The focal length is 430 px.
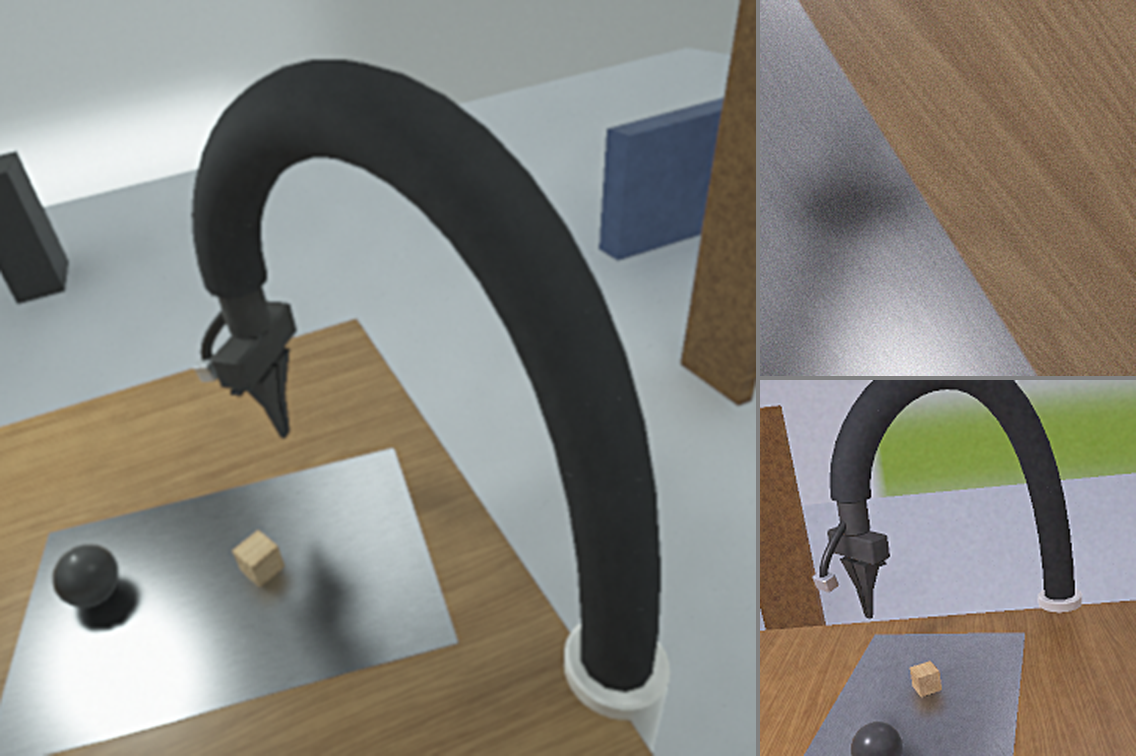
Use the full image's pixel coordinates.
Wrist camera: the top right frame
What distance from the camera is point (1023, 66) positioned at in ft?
0.63

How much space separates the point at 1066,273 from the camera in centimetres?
21.0

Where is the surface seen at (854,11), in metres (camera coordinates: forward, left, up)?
(0.174, 0.038, 0.071)

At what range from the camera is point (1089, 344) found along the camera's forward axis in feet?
0.71

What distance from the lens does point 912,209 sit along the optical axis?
0.19 metres

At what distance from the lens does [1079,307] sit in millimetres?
214

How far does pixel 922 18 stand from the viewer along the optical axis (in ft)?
0.59

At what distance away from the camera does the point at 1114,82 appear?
202 mm

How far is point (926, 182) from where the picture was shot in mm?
190

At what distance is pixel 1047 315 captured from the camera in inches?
8.30
